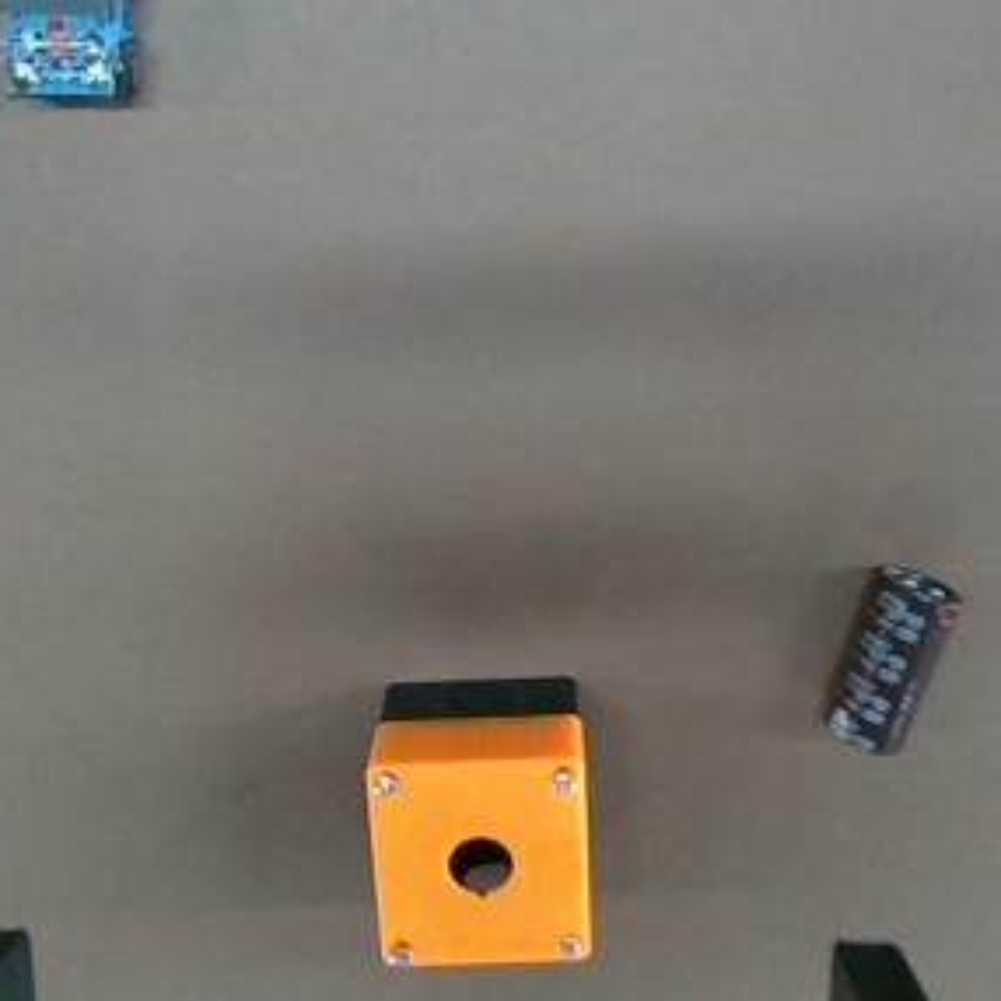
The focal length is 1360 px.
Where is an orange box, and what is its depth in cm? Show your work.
Position in the image: (474, 782)
Edge pixels: (472, 684), (483, 964)
Size in the image = √((483 − 472)² + (964 − 684)²) = 280 px
True size ≈ 9.6 cm
Distance = focal length × true size / size in the image = 1360 × 9.6 / 280 = 46.6 cm
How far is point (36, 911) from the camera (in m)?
0.536
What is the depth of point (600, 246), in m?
0.455
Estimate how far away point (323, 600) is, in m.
0.495
